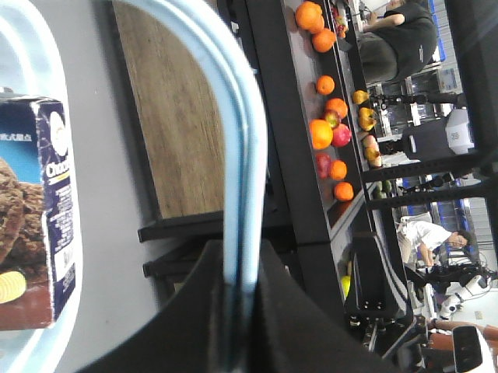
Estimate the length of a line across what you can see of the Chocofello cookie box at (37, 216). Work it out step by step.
Real span ≈ 12.1 cm
Opposite edges: (37, 97), (37, 328)
Apparent span = 328 - 97 = 231 px
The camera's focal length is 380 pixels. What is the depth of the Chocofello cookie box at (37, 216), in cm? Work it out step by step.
Distance = focal length × real span / apparent span = 380 × 12.1 / 231 = 19.9 cm
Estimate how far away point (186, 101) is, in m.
1.301
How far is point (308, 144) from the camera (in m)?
1.052
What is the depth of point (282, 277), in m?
0.090
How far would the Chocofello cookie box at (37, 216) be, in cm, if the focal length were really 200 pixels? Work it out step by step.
Distance = focal length × real span / apparent span = 200 × 12.1 / 231 = 10.5 cm
